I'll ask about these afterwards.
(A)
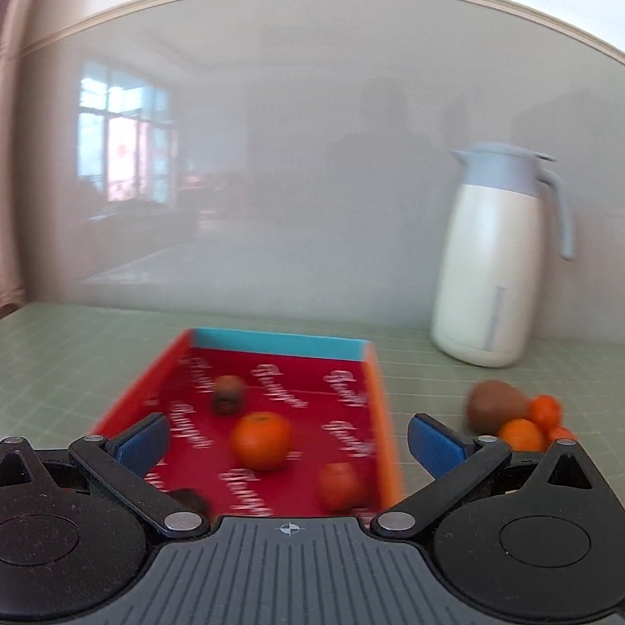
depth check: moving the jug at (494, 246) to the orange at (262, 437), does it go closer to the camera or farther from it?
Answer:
closer
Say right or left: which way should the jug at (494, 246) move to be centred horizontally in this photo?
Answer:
left
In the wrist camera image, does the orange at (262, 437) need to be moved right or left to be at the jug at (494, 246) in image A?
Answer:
right
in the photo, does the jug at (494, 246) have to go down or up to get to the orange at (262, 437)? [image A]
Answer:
down
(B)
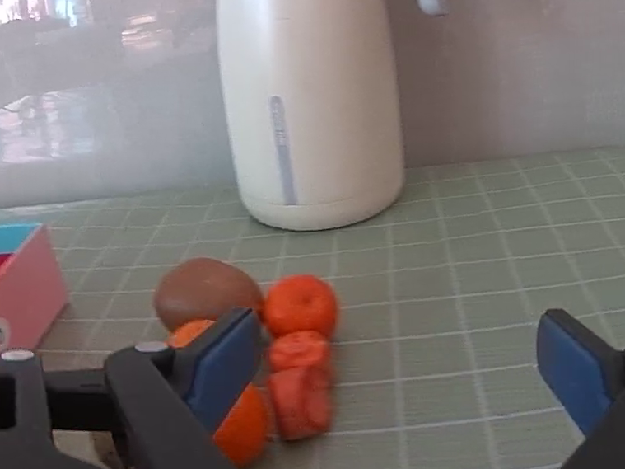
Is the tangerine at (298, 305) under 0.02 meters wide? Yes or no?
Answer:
no
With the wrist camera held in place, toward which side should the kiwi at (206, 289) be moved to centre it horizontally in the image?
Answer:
right
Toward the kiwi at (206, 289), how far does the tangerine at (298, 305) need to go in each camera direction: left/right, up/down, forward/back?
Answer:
0.047 meters to the left / 0.006 meters up / 0.000 meters back
